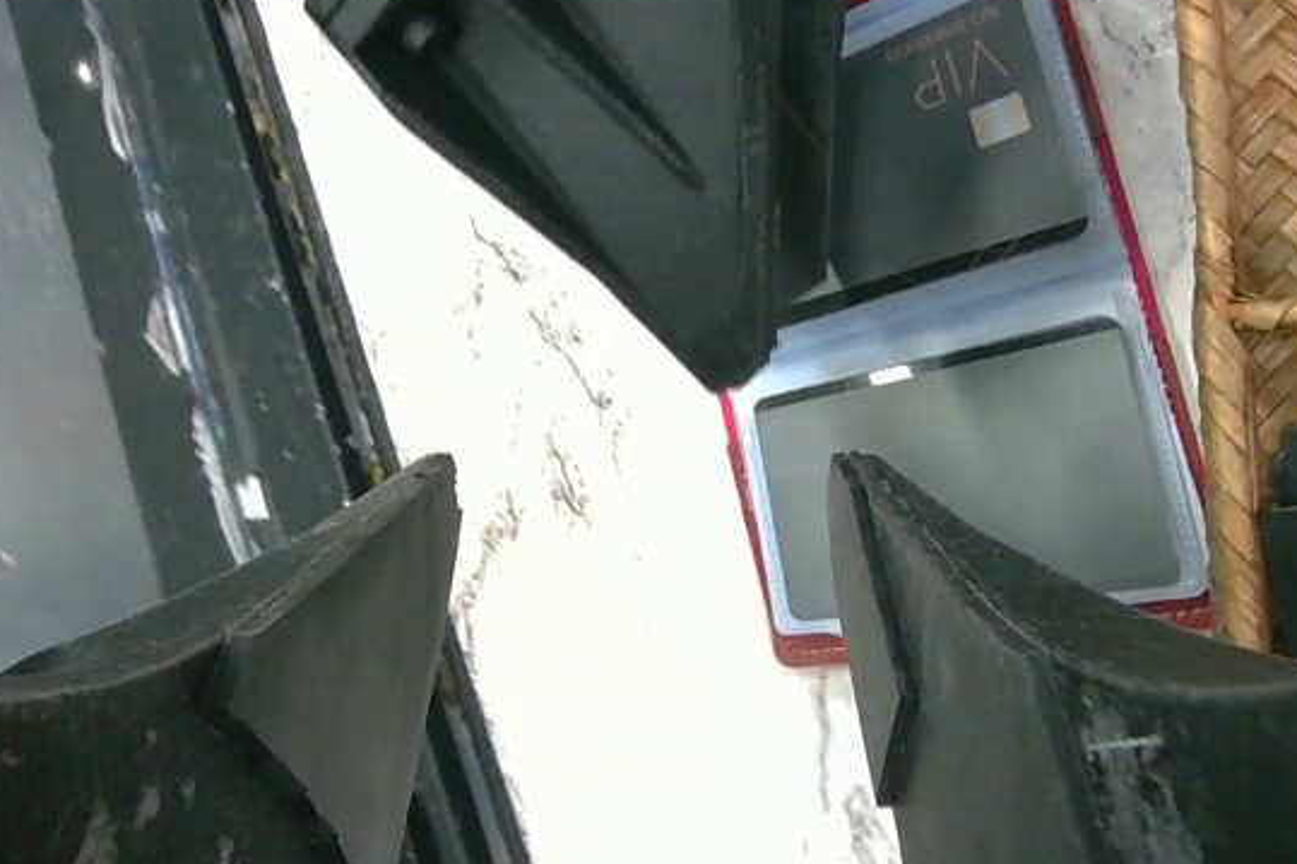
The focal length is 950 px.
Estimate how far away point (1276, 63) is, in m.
0.180
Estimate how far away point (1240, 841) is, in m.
0.049
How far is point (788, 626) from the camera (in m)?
0.237
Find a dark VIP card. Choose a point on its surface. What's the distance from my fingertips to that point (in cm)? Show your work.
Where the fingertips would meet: pixel (647, 480), depth ≈ 14.9 cm
Dark VIP card: pixel (956, 179), depth ≈ 20.1 cm
Forward = object depth - fingertip depth = 20.1 - 14.9 = 5.2 cm
Right of the fingertips ≈ 6.4 cm
Down from the fingertips ≈ -5.7 cm
Total distance = sqrt(forward^2 + right^2 + down^2) = sqrt(5.2^2 + 6.4^2 + (-5.7)^2) = 10.0 cm
